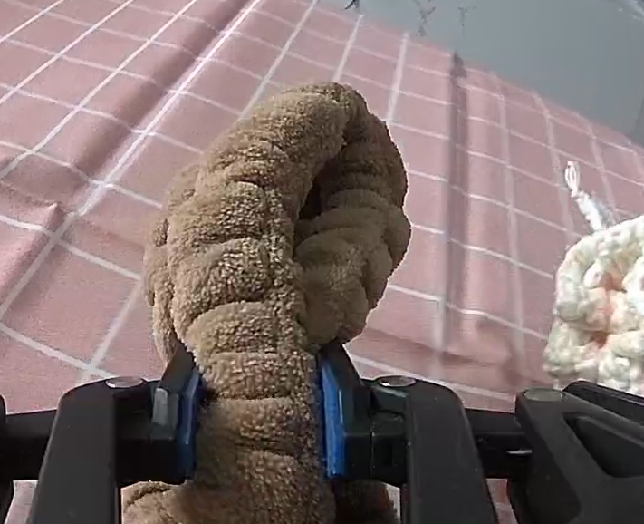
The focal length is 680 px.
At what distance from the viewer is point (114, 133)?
32.1 centimetres

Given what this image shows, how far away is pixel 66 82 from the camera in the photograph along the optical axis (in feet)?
1.122

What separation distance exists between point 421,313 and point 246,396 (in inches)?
7.02

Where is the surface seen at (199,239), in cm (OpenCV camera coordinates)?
(-2.5, -0.4, 13.6)

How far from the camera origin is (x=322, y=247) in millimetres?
151

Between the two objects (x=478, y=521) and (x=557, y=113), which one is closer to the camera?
(x=478, y=521)

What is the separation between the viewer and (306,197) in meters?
0.165

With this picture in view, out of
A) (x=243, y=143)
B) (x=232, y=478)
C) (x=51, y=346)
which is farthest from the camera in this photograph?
(x=51, y=346)

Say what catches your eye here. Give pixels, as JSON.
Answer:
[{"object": "brown braided plush ring", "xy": [273, 222]}]

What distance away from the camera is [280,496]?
0.112 meters

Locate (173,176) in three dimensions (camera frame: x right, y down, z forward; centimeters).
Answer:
(-6.9, -4.0, 31.0)

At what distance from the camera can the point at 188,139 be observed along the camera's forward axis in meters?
0.335

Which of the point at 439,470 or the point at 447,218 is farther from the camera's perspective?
the point at 447,218

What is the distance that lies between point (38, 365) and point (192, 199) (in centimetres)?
11.4

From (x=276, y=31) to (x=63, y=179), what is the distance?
227 millimetres

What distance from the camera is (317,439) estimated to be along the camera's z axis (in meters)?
0.116

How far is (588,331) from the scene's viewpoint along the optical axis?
0.570ft

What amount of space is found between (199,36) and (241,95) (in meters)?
0.073
